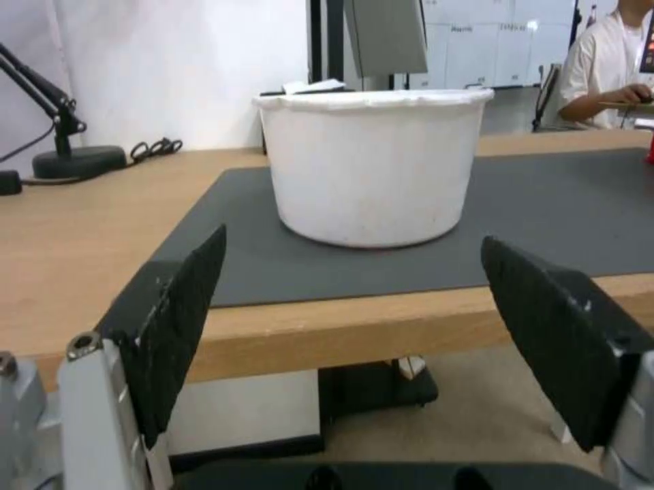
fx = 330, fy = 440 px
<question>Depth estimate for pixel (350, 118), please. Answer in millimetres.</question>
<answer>244</answer>
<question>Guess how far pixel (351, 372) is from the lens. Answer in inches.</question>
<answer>51.7</answer>
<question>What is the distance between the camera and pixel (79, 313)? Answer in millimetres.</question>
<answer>233</answer>
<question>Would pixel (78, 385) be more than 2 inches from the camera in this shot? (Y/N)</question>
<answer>Y.</answer>
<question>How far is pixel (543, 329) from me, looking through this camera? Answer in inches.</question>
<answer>3.6</answer>
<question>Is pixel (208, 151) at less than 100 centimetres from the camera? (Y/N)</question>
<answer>Y.</answer>
